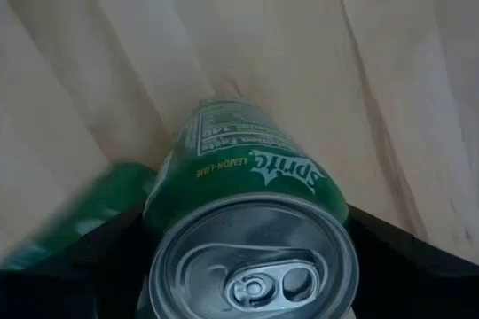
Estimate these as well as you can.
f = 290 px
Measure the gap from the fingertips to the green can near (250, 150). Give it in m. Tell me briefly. The green can near (250, 150) lies roughly 0.038 m from the fingertips.
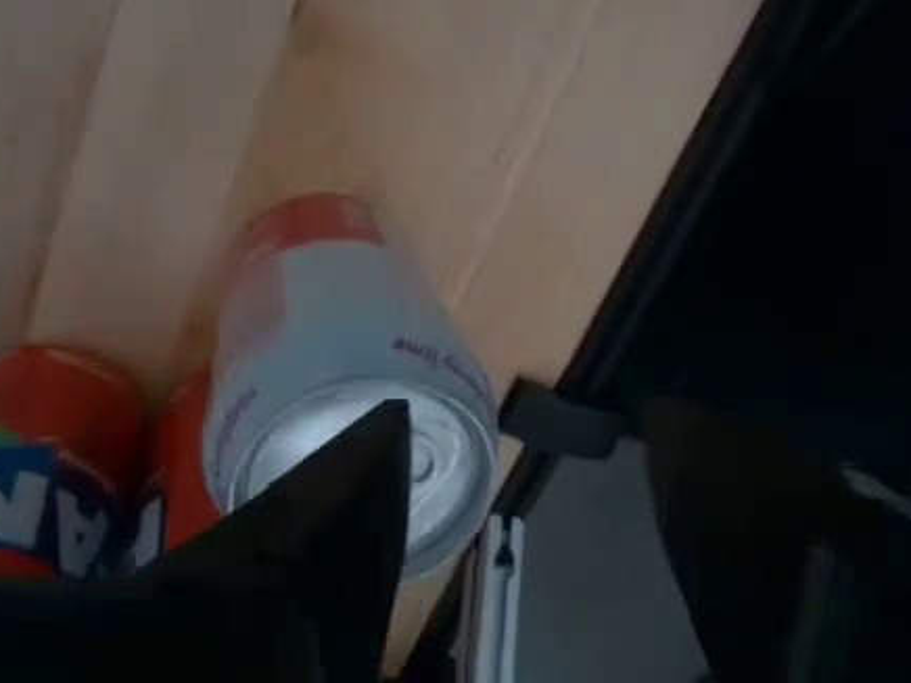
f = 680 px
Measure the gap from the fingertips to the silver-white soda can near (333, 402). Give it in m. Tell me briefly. The silver-white soda can near (333, 402) lies roughly 0.039 m from the fingertips.
